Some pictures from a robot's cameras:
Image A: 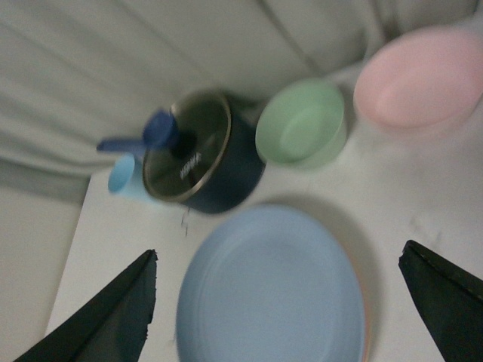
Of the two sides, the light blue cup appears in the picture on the left.
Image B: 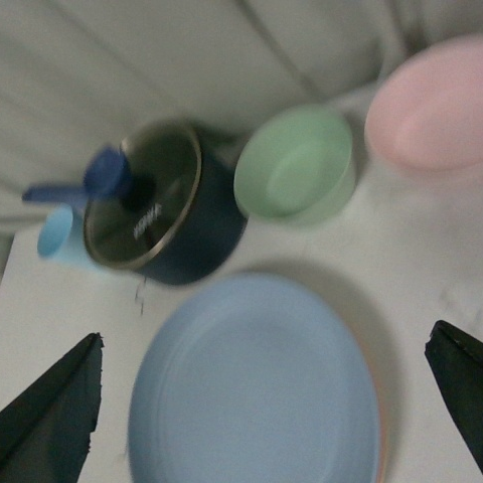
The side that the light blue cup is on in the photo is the left.
